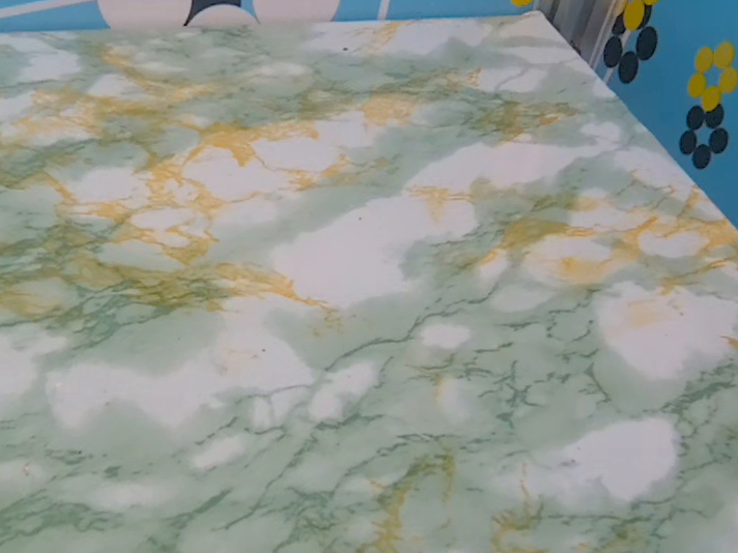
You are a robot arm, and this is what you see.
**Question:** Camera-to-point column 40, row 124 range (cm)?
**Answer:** about 29.6 cm

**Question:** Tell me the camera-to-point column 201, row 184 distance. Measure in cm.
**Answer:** about 28.6 cm

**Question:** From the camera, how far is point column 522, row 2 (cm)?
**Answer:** about 49.7 cm

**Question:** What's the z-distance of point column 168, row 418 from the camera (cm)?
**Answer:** about 20.3 cm

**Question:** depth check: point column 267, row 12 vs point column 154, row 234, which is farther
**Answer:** point column 267, row 12

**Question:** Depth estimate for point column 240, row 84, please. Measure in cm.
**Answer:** about 34.8 cm

